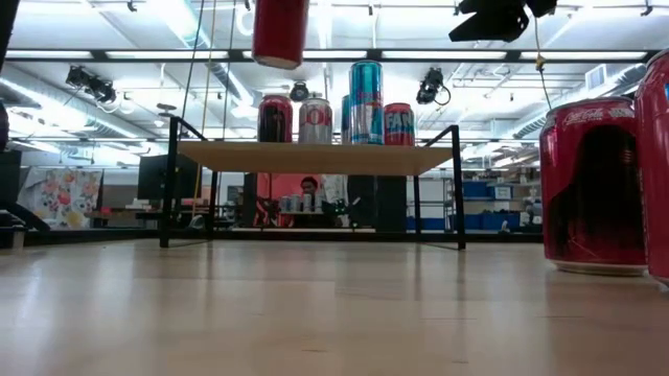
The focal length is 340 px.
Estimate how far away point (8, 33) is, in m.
0.40
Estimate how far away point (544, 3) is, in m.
0.38
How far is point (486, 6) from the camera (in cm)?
33.8
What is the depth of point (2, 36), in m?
0.40
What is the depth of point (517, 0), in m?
0.33
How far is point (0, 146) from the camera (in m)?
0.40
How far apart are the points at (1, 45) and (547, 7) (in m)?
0.62
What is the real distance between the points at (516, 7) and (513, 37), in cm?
3.3
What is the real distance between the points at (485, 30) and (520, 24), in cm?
6.0
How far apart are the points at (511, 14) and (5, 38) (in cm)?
59.9
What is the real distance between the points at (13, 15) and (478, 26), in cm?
55.4
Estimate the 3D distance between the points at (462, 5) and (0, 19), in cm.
51.5
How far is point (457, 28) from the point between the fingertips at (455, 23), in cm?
3.7
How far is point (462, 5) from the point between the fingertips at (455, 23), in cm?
3.9
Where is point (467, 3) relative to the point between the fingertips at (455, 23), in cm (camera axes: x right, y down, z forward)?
-0.2, 0.0, -4.1
